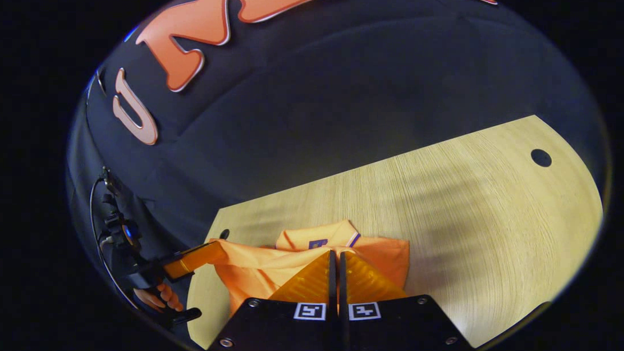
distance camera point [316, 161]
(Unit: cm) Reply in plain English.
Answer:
In camera coordinates, point [316, 161] has a depth of 41.1 centimetres.
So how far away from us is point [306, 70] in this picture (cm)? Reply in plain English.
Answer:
From the lens, point [306, 70] is about 24.1 centimetres away.
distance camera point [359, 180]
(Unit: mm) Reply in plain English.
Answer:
Point [359, 180] has a depth from the camera of 384 millimetres.
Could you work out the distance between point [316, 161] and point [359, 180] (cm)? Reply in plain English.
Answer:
Point [316, 161] and point [359, 180] are 10.7 centimetres apart.
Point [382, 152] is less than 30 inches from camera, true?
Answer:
yes
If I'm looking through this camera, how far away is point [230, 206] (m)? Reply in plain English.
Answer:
The depth of point [230, 206] is 0.625 metres.
